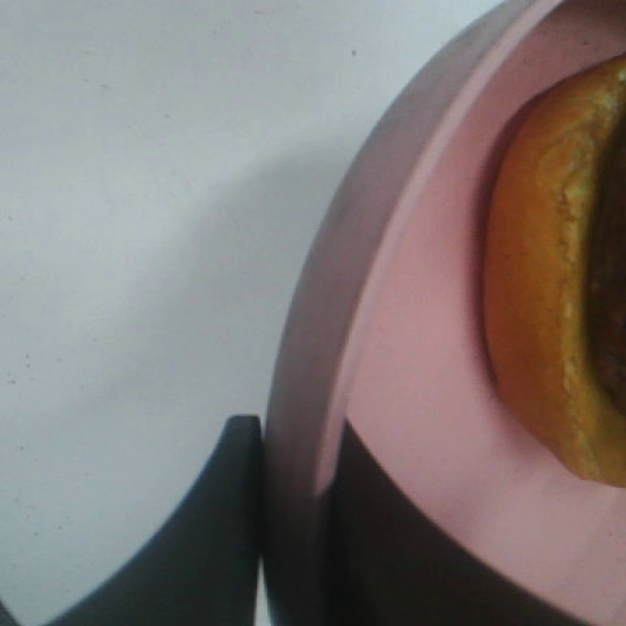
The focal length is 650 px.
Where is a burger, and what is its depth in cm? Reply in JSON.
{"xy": [553, 275], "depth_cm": 14.0}
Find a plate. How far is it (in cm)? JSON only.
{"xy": [416, 325], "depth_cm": 14.2}
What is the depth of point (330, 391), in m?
0.091
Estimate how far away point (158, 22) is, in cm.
22.3
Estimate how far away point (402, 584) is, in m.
0.068
